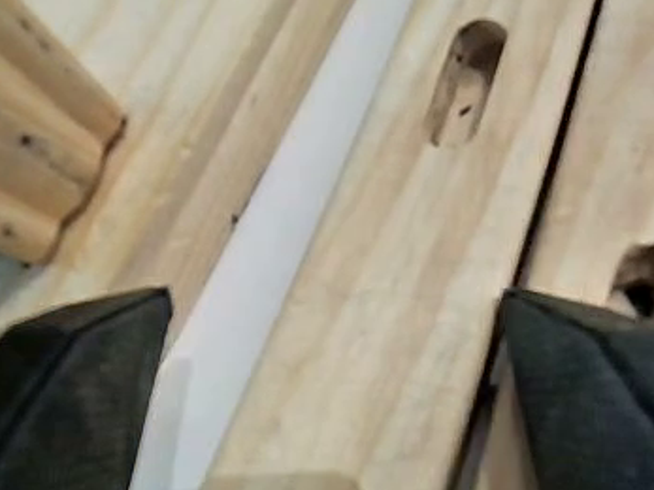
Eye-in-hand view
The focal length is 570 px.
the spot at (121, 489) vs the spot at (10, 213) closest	the spot at (121, 489)
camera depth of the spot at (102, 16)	15.8 cm
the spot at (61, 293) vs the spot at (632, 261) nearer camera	the spot at (632, 261)
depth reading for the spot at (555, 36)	11.8 cm
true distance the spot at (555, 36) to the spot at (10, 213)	11.5 cm
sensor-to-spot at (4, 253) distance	12.0 cm
